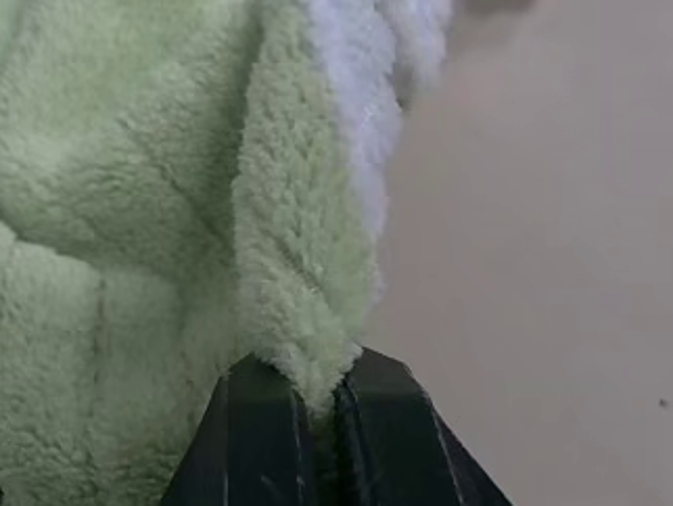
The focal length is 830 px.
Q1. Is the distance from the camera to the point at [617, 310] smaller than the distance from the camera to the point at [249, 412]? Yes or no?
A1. No.

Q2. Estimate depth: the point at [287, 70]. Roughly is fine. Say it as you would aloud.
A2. Ten centimetres.

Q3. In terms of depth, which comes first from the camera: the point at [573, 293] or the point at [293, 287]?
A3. The point at [293, 287].

